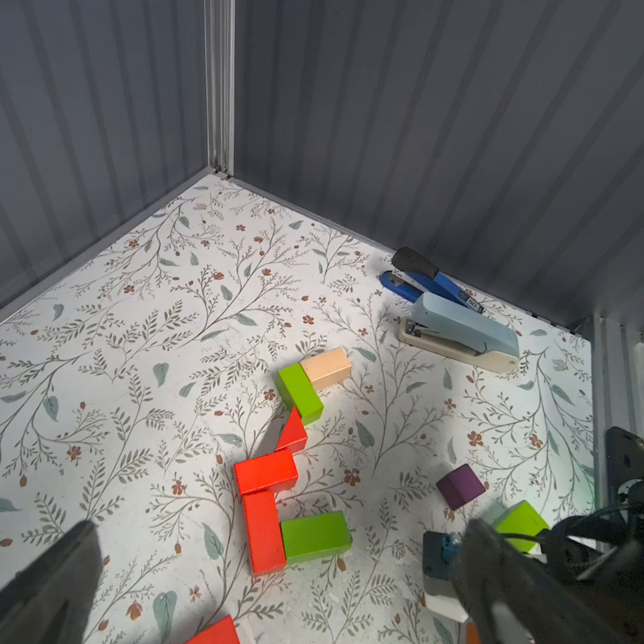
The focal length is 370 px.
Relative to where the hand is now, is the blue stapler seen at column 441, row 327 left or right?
right

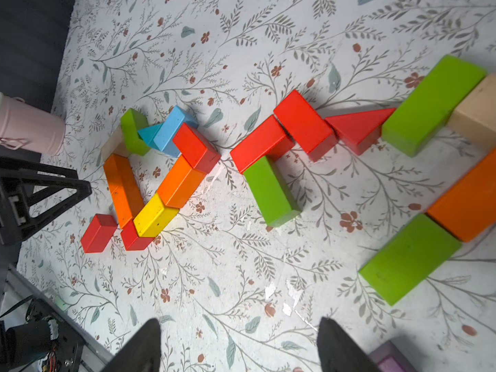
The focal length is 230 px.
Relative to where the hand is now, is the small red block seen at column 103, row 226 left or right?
left

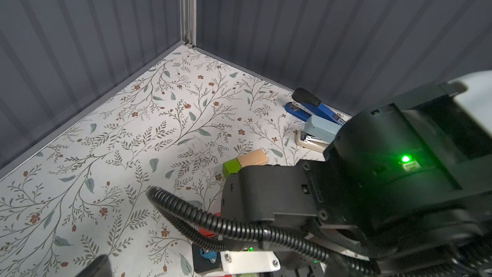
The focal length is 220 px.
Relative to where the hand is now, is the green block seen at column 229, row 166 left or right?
right

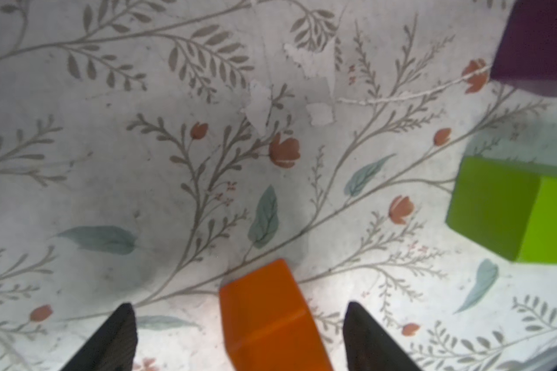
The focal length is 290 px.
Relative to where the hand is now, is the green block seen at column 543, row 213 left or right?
right

